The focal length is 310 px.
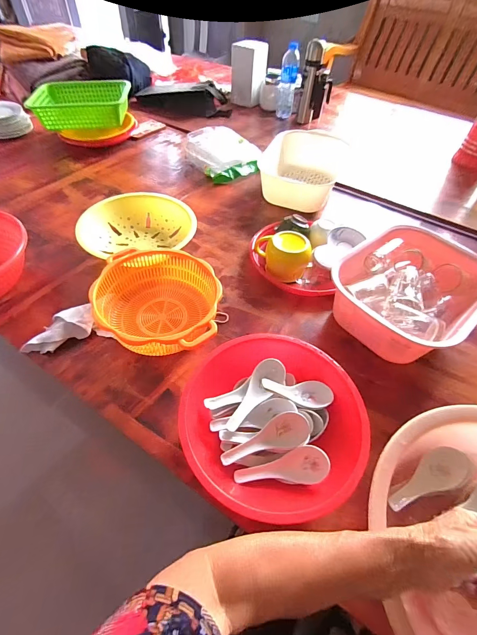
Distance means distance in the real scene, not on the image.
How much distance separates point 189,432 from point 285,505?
151 millimetres

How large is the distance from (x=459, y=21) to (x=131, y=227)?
254.7 centimetres

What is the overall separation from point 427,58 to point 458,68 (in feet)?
0.723

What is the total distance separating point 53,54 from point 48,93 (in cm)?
25.7

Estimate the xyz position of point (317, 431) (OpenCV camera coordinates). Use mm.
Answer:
(115, 166, 447)

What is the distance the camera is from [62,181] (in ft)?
2.896

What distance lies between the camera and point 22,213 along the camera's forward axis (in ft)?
2.543

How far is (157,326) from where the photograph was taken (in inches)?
23.01

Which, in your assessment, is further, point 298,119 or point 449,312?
point 298,119

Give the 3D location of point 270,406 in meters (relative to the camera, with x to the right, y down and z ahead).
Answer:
(0.047, 0.133, 0.459)

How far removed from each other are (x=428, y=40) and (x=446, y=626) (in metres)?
2.921

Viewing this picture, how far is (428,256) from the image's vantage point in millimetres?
628

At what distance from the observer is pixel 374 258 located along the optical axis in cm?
59.4

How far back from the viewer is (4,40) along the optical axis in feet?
3.793

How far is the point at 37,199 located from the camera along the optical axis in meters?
0.822

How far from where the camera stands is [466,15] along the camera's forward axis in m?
1.866

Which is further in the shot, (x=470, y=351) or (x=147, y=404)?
(x=470, y=351)

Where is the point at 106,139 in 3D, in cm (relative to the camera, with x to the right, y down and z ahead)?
(-44.7, -60.4, 104.6)

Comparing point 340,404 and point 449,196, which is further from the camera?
point 449,196

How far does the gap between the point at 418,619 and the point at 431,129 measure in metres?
2.080

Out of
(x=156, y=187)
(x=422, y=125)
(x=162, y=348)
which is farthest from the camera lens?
(x=422, y=125)

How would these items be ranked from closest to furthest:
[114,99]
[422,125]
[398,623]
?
[398,623] < [114,99] < [422,125]

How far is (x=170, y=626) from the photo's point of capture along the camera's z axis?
0.202 m
